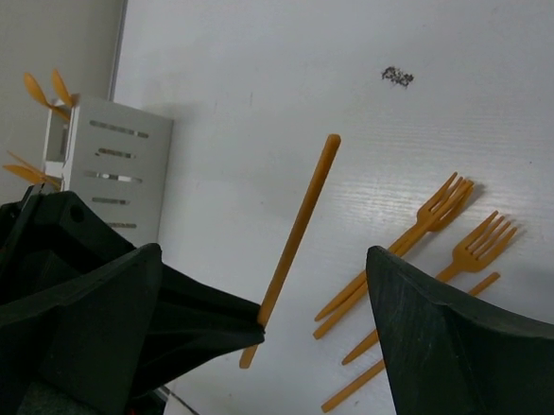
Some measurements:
1. Suppose you trimmed away the left half of the picture. Would most of the fork @ (431,206) remain?
A. yes
B. no
A.
2. Suppose the thin orange utensil @ (335,402) is centered in the frame; which way should the camera turn to center the fork @ (431,206) instead, right or left?
A. right
B. left
A.
3. Cropping away the upper part of the picture bit by bit, which of the thin orange utensil @ (335,402) or the fork @ (431,206) is the last to remain?
A. the fork
B. the thin orange utensil
B.
